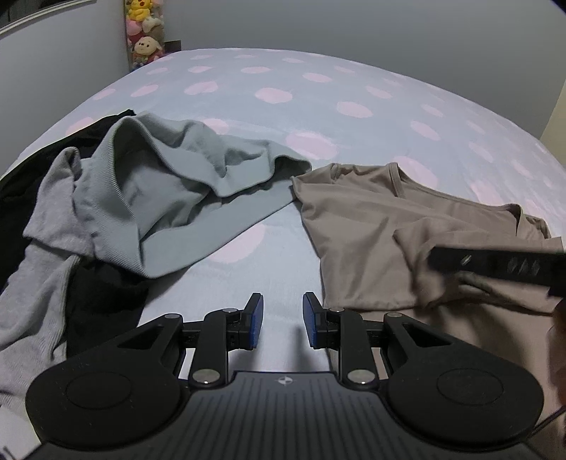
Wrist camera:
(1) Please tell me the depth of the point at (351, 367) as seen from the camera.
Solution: about 6.5 cm
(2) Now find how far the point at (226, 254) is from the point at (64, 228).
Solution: about 14.6 cm
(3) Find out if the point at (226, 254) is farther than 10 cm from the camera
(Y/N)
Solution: Y
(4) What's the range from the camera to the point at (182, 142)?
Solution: about 23.7 cm
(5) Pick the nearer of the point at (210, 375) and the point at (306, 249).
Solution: the point at (210, 375)
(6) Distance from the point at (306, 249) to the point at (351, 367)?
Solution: about 17.3 cm
